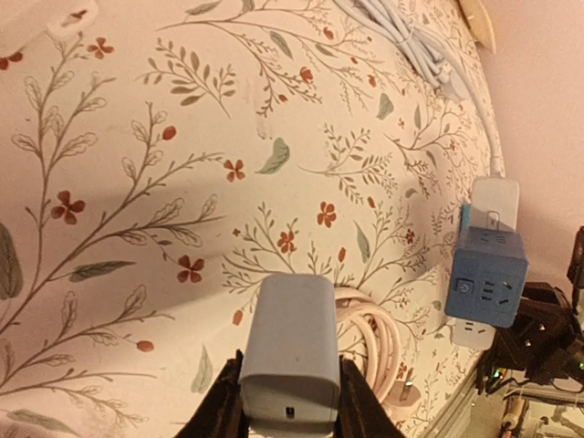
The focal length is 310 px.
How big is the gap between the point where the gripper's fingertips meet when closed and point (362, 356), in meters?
0.14

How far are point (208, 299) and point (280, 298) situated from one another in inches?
2.41

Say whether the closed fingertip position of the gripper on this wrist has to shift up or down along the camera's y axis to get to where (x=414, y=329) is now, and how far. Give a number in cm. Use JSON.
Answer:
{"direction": "down", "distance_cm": 5.5}

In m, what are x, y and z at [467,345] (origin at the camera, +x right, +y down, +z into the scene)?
(0.191, 0.139, 0.275)

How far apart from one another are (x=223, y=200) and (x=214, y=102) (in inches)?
2.02

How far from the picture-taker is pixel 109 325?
4.44 inches

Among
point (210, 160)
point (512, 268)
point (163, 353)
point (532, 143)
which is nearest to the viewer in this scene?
point (163, 353)

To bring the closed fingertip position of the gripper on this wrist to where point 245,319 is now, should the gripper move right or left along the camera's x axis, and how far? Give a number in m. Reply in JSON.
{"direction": "left", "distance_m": 0.023}

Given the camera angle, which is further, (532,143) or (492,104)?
(492,104)

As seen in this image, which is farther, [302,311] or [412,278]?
[412,278]

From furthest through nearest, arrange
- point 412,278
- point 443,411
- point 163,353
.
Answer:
point 443,411, point 412,278, point 163,353

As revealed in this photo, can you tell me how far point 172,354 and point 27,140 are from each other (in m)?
0.12

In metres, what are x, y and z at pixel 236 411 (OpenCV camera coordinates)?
(-0.014, 0.053, 0.072)

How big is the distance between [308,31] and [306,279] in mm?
180

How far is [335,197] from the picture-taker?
0.20m

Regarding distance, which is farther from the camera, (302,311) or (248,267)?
(248,267)

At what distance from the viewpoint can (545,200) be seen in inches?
19.72

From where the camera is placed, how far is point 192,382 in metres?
0.13

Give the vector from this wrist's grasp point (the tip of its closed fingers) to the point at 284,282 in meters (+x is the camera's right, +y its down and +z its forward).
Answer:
(-0.002, -0.029, 0.010)

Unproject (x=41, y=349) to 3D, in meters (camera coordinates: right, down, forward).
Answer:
(-0.103, 0.056, 0.092)

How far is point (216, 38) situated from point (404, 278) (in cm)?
22.9

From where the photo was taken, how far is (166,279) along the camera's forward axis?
0.13 metres

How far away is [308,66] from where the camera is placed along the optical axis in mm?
195

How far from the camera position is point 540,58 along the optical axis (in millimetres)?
443

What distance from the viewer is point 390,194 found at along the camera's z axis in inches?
9.49

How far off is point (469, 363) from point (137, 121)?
48.2 cm

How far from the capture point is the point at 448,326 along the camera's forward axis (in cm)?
31.0
